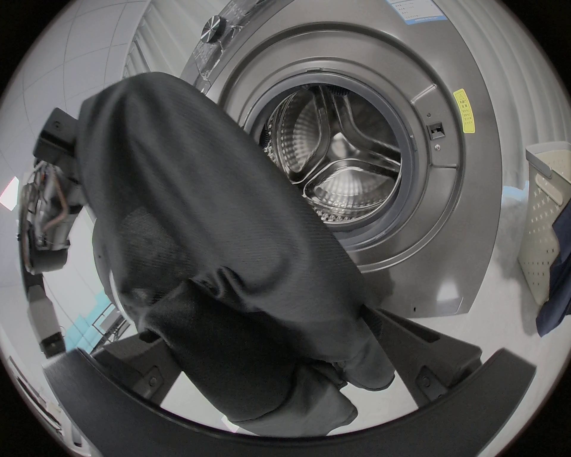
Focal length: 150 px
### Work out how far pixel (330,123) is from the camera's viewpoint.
about 42.3 cm

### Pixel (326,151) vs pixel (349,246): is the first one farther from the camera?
yes

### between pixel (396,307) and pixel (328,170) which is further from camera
pixel (328,170)

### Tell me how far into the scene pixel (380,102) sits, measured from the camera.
about 14.2 cm

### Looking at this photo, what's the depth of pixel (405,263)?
about 25.0 cm

